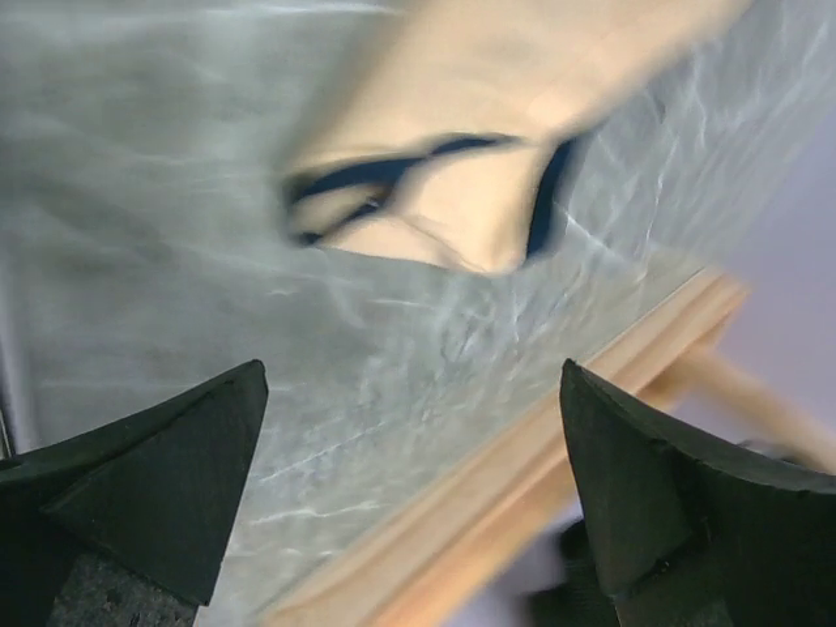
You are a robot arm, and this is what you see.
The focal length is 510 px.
In this image, the underwear @ (510,79) sits on the gripper's right.
Looking down the gripper's axis, the fingertips are behind the underwear @ (510,79) by 119 millimetres.
